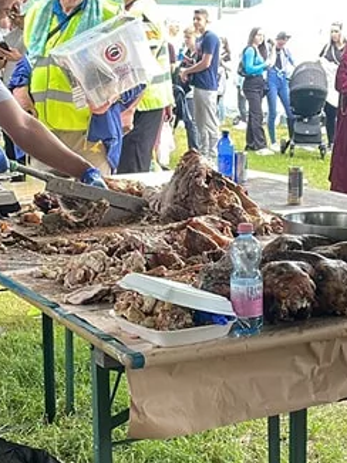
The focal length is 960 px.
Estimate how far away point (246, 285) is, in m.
2.773
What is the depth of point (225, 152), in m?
5.031
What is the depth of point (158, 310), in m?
2.830
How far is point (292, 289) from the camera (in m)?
2.828
